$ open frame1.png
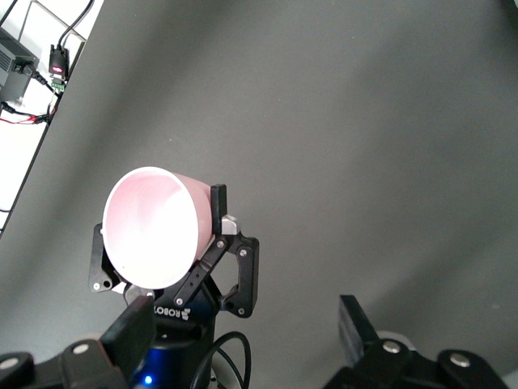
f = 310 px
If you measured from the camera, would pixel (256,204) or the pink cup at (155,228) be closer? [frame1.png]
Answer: the pink cup at (155,228)
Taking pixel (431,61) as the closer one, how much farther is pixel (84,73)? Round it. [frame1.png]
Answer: approx. 0.11 m
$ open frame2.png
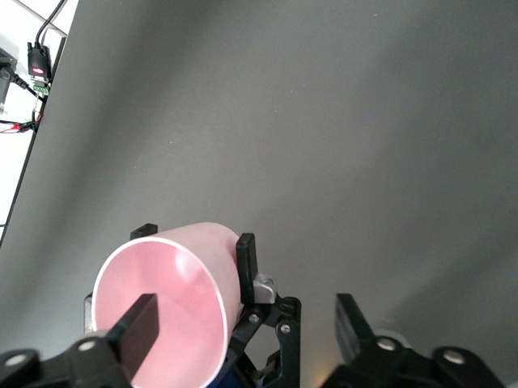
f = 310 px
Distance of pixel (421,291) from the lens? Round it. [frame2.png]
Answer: approx. 0.65 m
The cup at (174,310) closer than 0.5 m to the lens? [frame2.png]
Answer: yep
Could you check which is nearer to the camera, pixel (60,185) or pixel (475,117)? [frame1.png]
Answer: pixel (475,117)
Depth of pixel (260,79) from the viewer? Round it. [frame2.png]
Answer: approx. 0.52 m
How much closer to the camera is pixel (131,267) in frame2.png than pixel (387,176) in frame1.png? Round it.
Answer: 0.41 m
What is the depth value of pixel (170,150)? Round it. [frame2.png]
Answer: approx. 0.60 m
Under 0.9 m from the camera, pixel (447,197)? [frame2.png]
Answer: yep
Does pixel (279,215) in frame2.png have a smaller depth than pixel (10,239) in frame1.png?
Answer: yep
